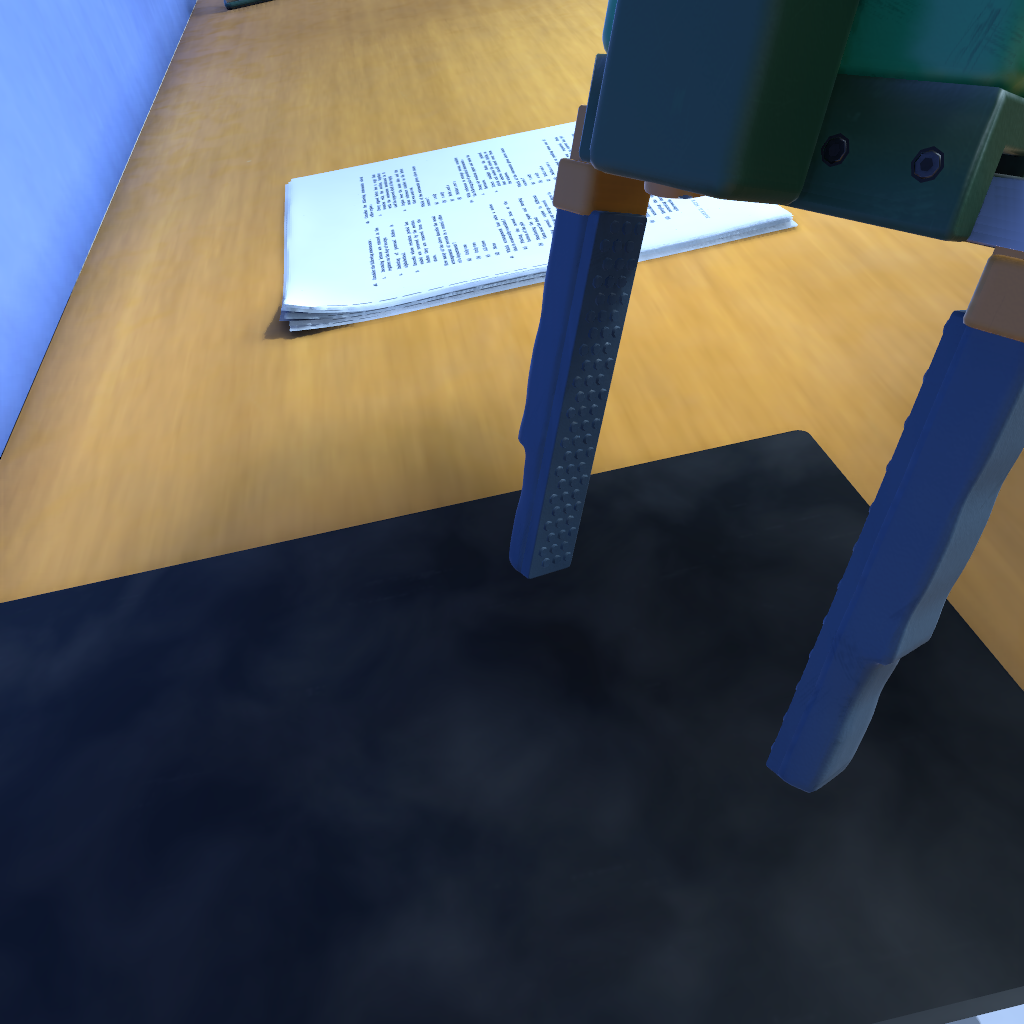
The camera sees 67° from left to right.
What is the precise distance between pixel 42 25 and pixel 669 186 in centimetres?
63.0

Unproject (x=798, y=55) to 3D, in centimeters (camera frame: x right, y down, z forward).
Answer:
(4.1, -6.6, 11.2)

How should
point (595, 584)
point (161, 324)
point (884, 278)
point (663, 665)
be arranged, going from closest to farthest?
point (663, 665), point (595, 584), point (884, 278), point (161, 324)

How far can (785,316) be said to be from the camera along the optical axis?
39.2cm

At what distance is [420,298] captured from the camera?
1.449ft

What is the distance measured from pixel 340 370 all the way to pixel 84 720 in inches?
8.33

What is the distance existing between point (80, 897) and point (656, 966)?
0.158m

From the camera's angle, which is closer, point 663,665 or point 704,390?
point 663,665

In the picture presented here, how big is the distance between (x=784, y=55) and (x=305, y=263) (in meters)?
0.425

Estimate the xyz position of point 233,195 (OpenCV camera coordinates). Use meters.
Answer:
(-0.209, -0.238, 0.585)

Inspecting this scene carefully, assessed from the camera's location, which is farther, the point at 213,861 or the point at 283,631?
the point at 283,631

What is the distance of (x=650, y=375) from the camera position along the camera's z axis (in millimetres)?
373

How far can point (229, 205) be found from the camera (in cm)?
57.3

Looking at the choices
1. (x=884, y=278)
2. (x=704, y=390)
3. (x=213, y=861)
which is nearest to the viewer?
(x=213, y=861)

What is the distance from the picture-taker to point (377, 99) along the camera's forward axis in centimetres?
69.4

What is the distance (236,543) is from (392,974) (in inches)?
7.55

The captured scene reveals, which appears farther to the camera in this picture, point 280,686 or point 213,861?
point 280,686

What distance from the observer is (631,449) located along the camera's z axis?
33.9cm

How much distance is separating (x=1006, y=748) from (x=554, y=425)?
151 millimetres

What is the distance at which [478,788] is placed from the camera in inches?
8.83

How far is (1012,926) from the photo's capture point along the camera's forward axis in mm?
179

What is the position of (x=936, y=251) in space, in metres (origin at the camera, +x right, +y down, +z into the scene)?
(0.227, -0.139, 0.416)

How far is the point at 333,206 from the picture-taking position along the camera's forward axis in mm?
543
